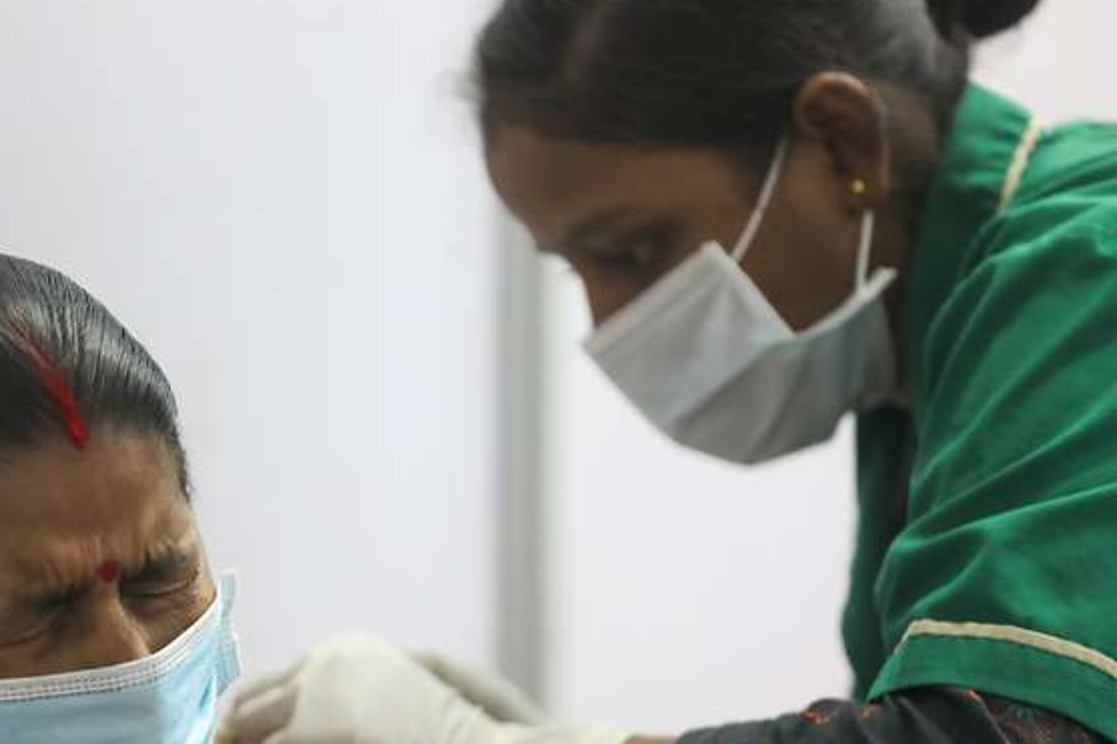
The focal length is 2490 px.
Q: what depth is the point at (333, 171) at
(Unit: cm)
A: Looks like 125 cm.
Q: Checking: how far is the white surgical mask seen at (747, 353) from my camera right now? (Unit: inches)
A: It's 44 in away.
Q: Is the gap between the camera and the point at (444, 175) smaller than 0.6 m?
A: No
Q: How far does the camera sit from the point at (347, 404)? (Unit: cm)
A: Maybe 127 cm.
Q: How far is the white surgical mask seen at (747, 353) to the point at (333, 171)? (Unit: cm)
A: About 25 cm, straight-line.
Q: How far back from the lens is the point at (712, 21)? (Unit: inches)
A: It's 41 in away.
